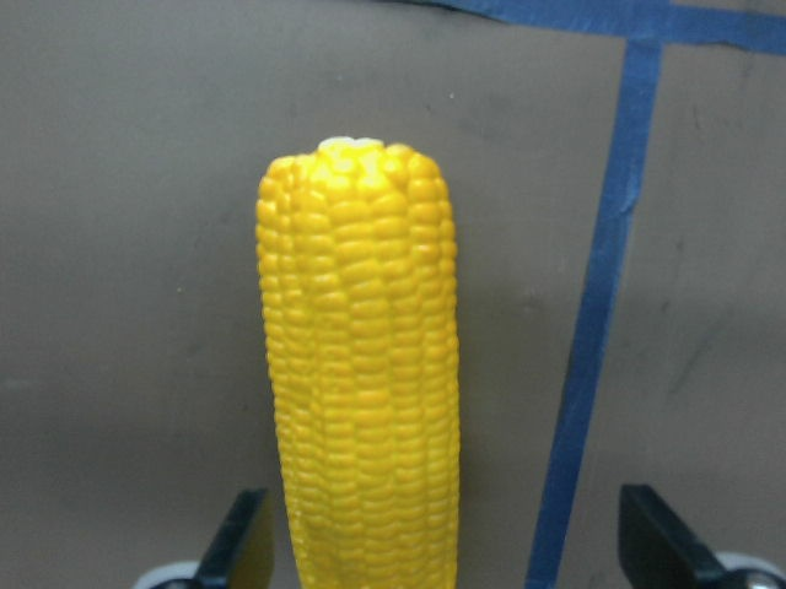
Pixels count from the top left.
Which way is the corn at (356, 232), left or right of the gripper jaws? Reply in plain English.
The lateral correction needed for the corn is to the left.

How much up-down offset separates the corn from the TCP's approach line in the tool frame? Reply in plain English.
The TCP, moving up or down in the tool frame to center on the corn, needs to go 0.075 metres up.

